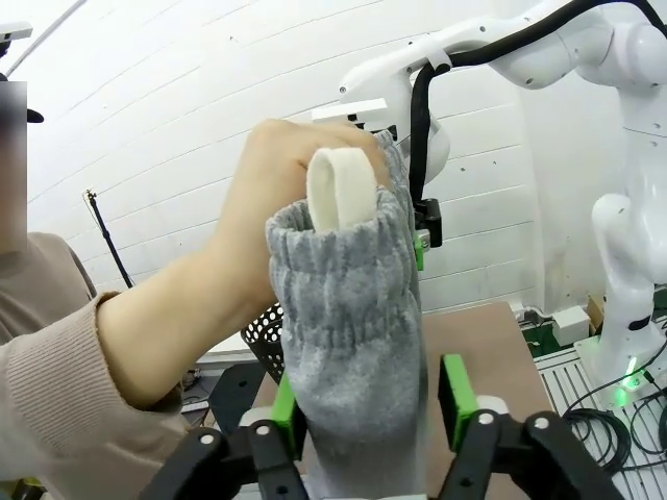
Prompt: I'm wondering how far pixel x=181, y=26 is from pixel x=500, y=125. Measure in m. Number only.
Response: 1.66

Prompt: Please identify which of pixel x=500, y=125 and pixel x=179, y=210 is nearest the camera.
Response: pixel x=500, y=125

Prompt: Calculate the distance from pixel x=558, y=297 to pixel x=167, y=38. Measure in m. Number only.
Response: 2.52

Prompt: How far away from the viewer does pixel x=167, y=38 sit? Measure in m. Number only.
Response: 1.61

